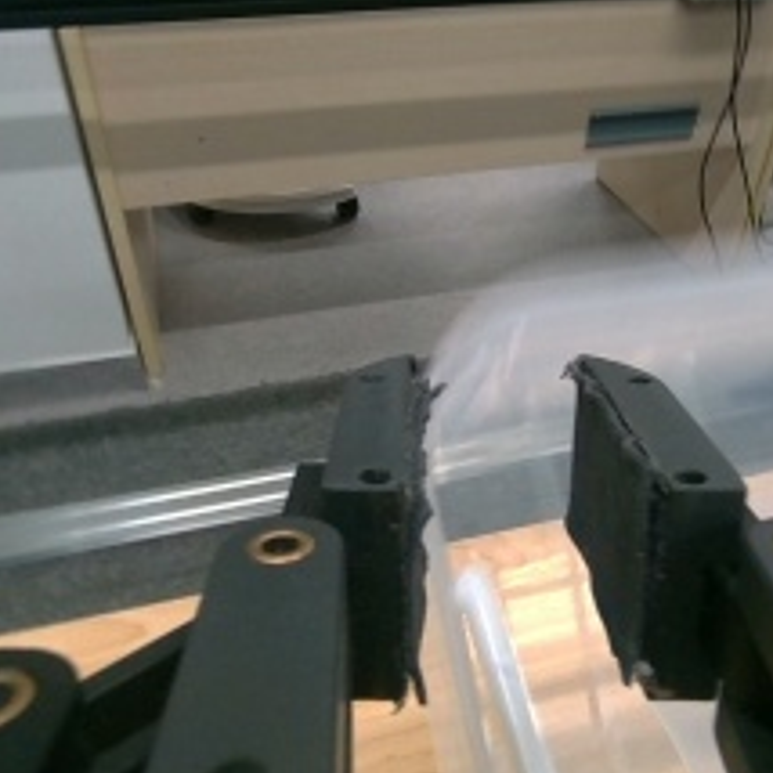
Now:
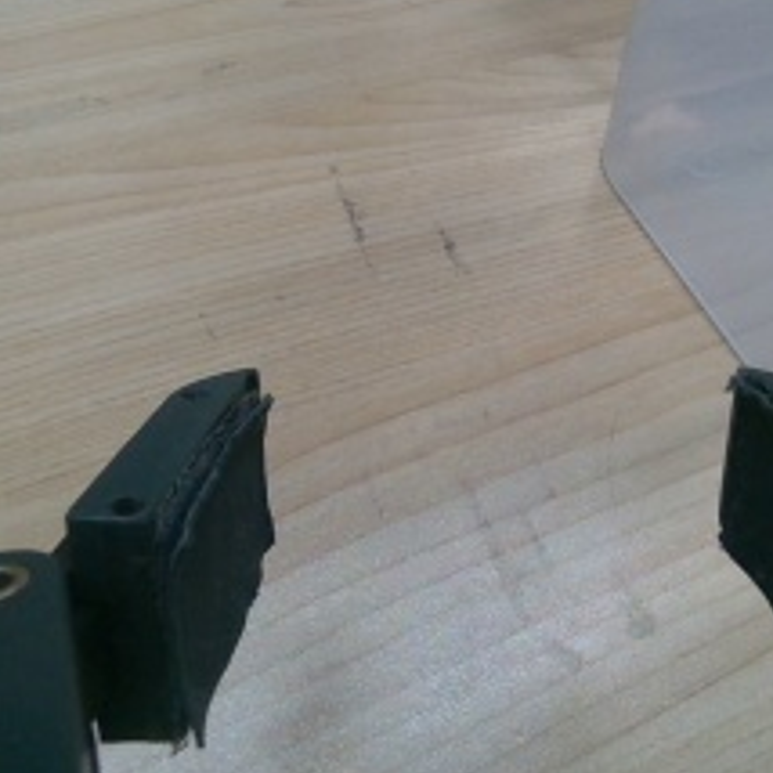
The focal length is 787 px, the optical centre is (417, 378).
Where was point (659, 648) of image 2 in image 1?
out of view
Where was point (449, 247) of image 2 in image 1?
out of view
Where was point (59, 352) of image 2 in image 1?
out of view
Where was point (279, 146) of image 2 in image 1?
out of view
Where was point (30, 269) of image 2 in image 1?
out of view
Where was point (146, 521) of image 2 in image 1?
on the gripper
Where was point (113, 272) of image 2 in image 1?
out of view
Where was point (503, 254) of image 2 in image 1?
out of view
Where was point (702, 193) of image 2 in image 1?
out of view
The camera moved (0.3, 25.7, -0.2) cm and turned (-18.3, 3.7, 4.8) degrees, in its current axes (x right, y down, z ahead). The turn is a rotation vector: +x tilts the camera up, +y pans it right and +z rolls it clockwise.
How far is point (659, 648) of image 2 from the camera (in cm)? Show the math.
In image 1: out of view, so can't triangulate
Estimated depth: about 14.8 cm
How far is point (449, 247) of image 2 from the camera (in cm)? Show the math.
In image 1: out of view, so can't triangulate
Estimated depth: about 20.3 cm
